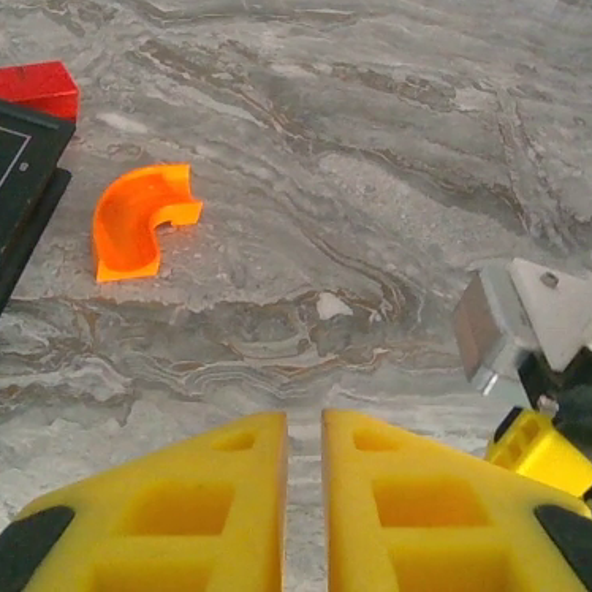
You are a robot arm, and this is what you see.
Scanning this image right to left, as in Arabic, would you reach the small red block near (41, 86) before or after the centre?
After.
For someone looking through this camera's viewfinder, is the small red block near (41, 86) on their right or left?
Left.
